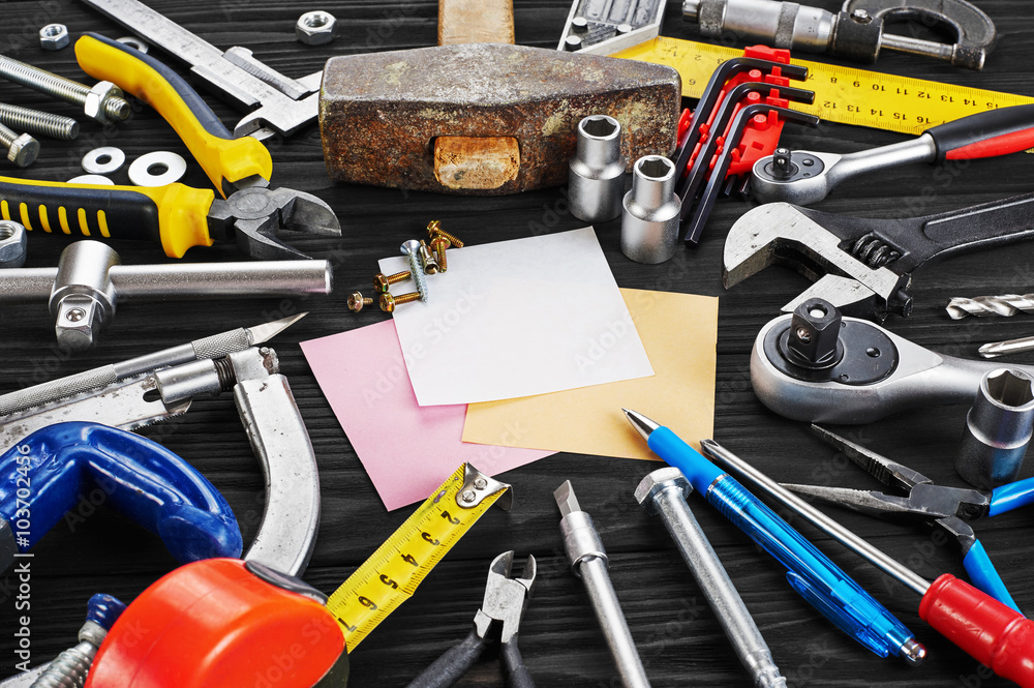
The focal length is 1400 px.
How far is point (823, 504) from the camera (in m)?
0.418
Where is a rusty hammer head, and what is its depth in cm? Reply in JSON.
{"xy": [484, 106], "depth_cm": 49.6}
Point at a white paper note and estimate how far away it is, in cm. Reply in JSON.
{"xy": [518, 321], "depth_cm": 48.0}
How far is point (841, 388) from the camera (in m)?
0.430
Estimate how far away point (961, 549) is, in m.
0.404
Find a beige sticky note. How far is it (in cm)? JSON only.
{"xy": [602, 405], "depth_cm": 45.1}
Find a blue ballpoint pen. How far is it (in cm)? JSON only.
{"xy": [786, 549], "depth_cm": 39.8}
